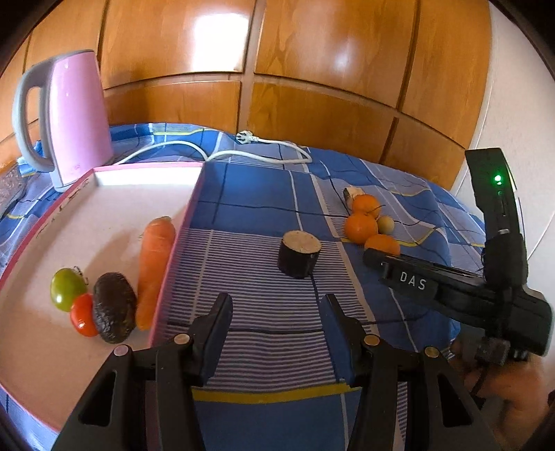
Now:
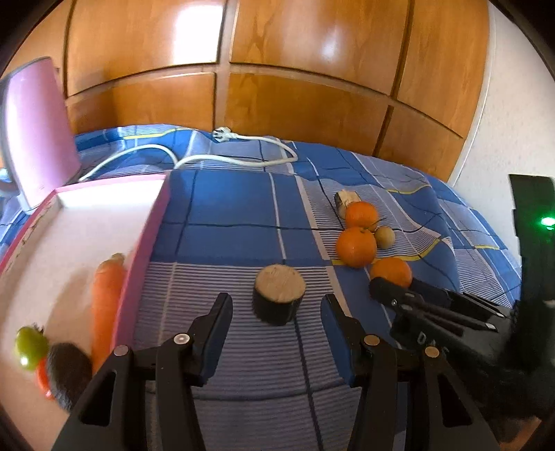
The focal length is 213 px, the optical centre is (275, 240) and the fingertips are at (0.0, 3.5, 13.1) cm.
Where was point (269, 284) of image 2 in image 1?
[293, 241]
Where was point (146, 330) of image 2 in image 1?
[188, 276]
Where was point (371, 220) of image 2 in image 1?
[373, 206]
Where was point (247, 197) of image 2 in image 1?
[270, 187]
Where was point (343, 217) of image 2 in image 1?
[350, 208]
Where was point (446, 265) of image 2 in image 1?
[439, 249]
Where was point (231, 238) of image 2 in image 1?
[258, 216]
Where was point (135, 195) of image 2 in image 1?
[174, 177]
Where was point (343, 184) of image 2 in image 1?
[351, 183]
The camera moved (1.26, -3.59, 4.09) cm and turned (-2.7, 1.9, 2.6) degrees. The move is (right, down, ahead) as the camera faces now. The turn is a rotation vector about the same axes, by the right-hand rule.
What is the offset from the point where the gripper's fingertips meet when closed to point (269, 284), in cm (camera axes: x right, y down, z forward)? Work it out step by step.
Same point in image 1: (293, 241)
Lens distortion: small
Corrected for the turn = (293, 241) rotated by (2.7, -1.9, -2.6) degrees = (286, 230)
Parallax in y = 230 - 284 = -54 px
Pixels from centre = 230 - 240 = -10 px
Depth = (focal length · move down - pixels from centre · move ahead) / parallax = (213 · (-3.59) - (-10) · 4.09) / (-54) = (-764.67 - (-40.9)) / (-54) = -723.77 / (-54) = 13.4 cm
Right of the camera = (x - centre x) · depth / focal length = (269 - 275) · 13.4 / 213 = -0.4 cm
Down from the camera = (y - centre y) · depth / focal length = (284 - 240) · 13.4 / 213 = 2.8 cm
From the fingertips = (right, down, depth) - fingertips = (-0.4, 2.8, 13.4) - (0.0, 3.5, 13.1) = (-0.4, -0.7, 0.3) cm
Would the fingertips close on that exact spot? maybe
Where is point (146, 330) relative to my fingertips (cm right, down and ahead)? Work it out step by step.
Same point in image 1: (188, 276)
Lens distortion: too large to triangulate
Depth by eye ≈ 11.5 cm
Right of the camera ≈ -8.6 cm
Down from the camera ≈ 6.0 cm
From the fingertips = (right, down, depth) - fingertips = (-8.6, 6.0, 11.5) - (0.0, 3.5, 13.1) = (-8.6, 2.5, -1.6) cm
Would the fingertips close on that exact spot? no
